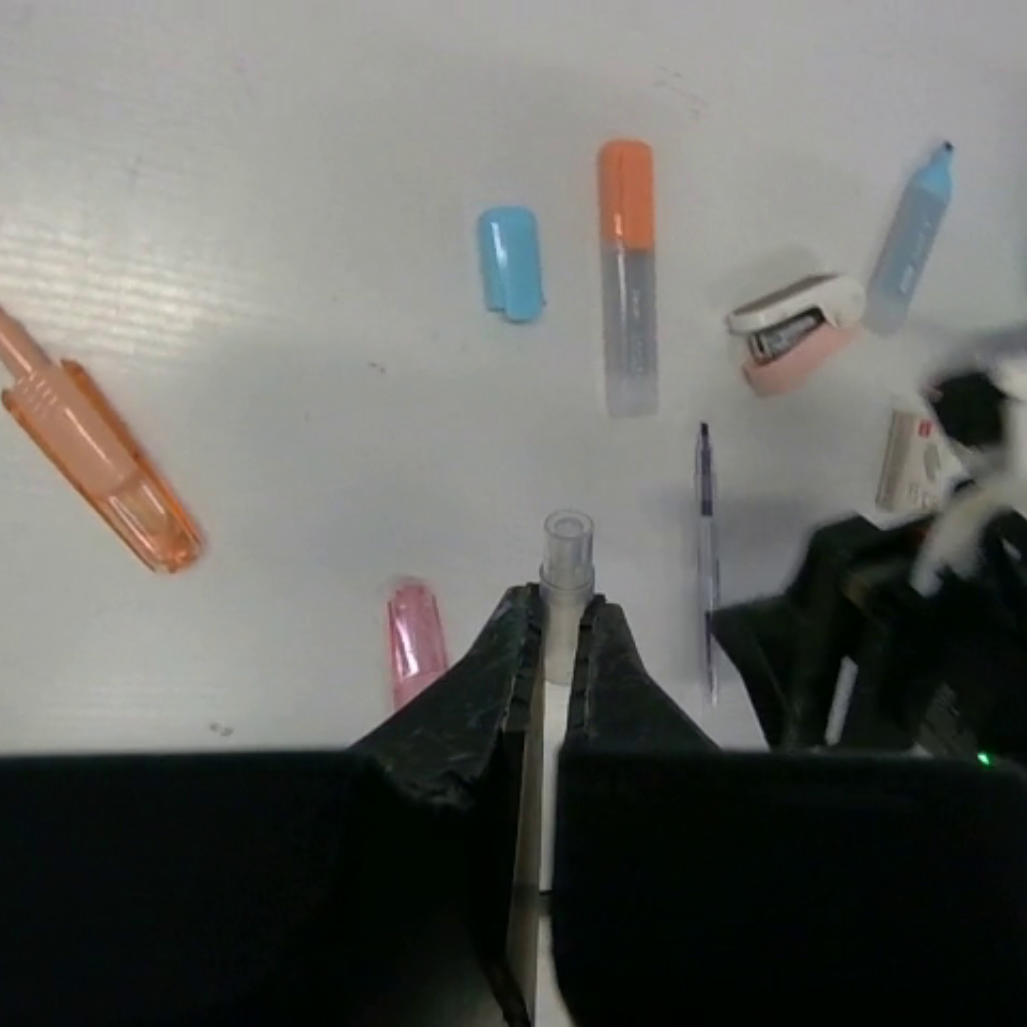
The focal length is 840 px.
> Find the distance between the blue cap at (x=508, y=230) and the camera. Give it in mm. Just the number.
340
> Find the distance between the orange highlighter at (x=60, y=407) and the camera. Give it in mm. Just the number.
289
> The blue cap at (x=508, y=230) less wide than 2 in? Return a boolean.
true
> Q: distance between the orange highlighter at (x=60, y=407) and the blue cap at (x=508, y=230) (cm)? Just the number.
17.7
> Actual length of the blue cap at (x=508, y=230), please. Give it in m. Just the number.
0.046
